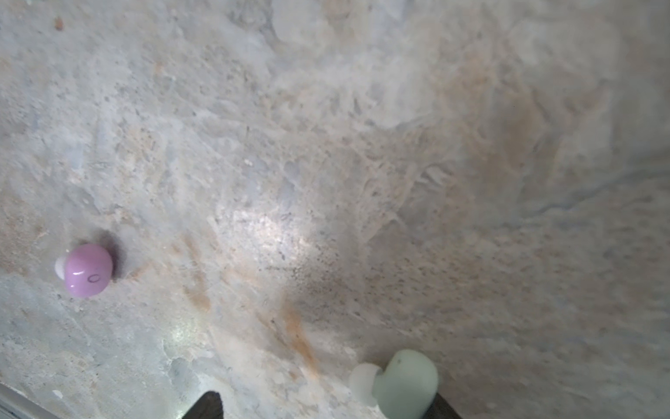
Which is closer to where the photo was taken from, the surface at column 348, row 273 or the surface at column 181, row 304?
The surface at column 348, row 273

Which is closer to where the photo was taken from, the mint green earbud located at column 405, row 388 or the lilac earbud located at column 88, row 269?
The mint green earbud

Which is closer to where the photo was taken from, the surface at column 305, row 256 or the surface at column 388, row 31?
The surface at column 388, row 31

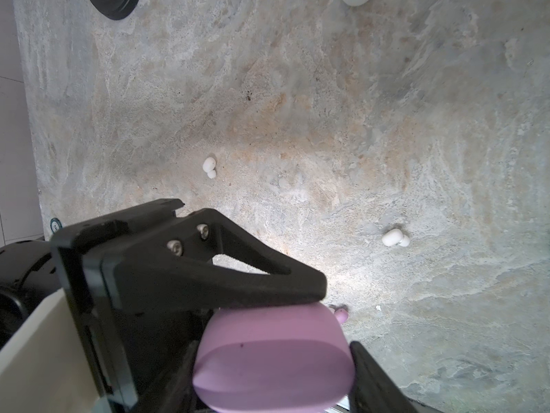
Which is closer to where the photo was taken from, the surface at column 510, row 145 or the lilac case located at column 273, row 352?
The lilac case located at column 273, row 352

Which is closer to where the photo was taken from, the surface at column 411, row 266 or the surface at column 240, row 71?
The surface at column 411, row 266

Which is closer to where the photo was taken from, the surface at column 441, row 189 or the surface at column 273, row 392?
The surface at column 273, row 392

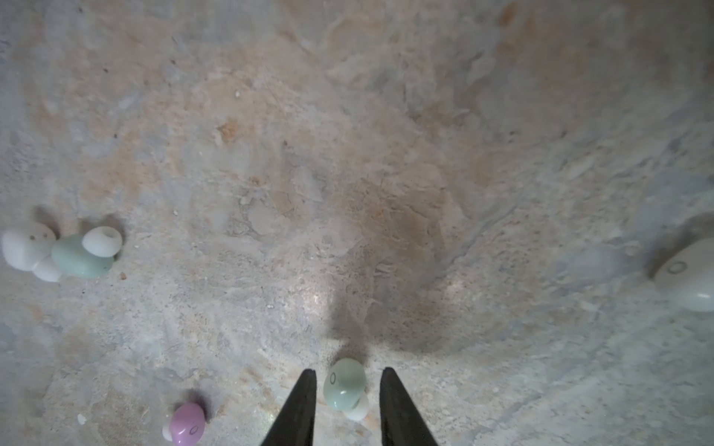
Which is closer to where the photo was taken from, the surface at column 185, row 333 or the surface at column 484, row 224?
The surface at column 484, row 224

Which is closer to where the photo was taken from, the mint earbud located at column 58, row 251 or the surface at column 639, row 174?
The surface at column 639, row 174

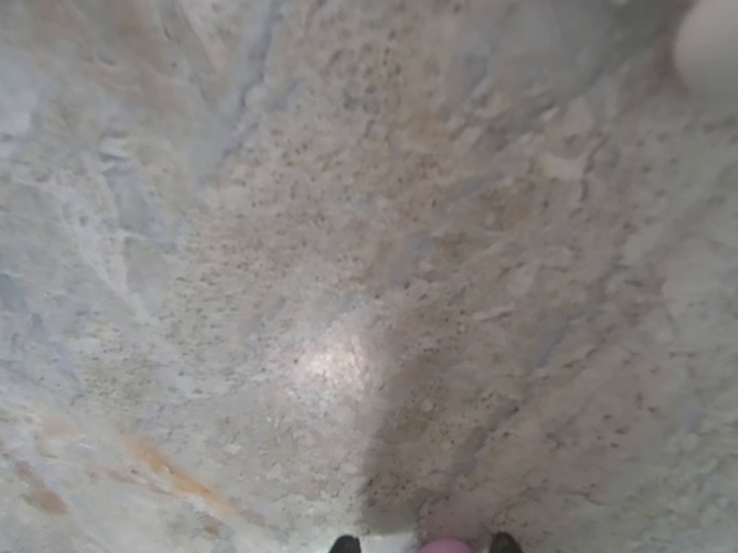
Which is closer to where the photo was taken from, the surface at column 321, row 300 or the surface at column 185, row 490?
The surface at column 321, row 300

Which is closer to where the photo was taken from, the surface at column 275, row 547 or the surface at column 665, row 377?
The surface at column 665, row 377

